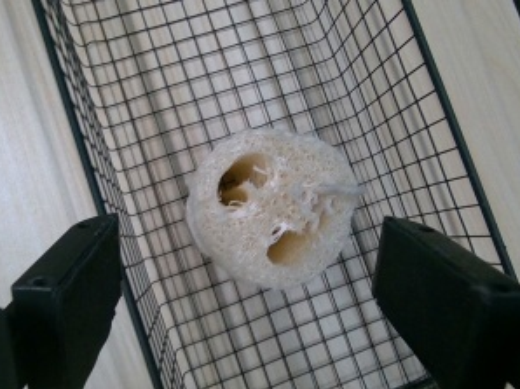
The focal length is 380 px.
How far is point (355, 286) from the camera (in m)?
0.222
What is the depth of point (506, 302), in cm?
6.2
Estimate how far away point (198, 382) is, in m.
0.211
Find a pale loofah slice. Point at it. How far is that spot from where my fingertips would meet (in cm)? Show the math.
Where the fingertips would meet: pixel (240, 238), depth: about 11.2 cm
Pale loofah slice: pixel (273, 210), depth: about 14.1 cm
Ahead = object depth - fingertip depth = 14.1 - 11.2 = 2.9 cm
Right of the fingertips: about 1.5 cm
Down from the fingertips: about -0.8 cm
Straight-line distance = sqrt(ahead^2 + right^2 + down^2) = sqrt(2.9^2 + 1.5^2 + (-0.8)^2) = 3.4 cm
